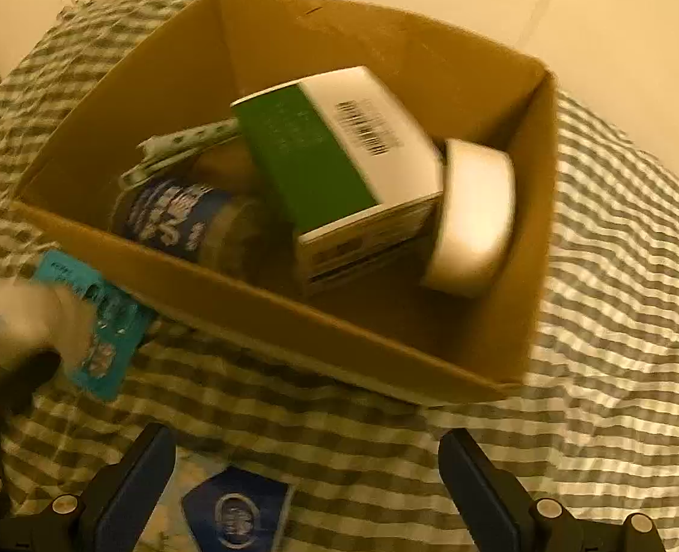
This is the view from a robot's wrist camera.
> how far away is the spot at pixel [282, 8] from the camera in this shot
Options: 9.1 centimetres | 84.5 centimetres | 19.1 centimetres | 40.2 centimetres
19.1 centimetres
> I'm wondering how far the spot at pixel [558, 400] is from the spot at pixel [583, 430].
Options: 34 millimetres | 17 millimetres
34 millimetres
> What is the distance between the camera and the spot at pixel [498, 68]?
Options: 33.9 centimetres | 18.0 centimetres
18.0 centimetres
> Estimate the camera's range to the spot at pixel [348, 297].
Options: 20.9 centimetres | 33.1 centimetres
20.9 centimetres
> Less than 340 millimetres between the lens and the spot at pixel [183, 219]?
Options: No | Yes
Yes
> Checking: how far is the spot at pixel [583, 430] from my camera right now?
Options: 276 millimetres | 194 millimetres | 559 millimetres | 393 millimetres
194 millimetres
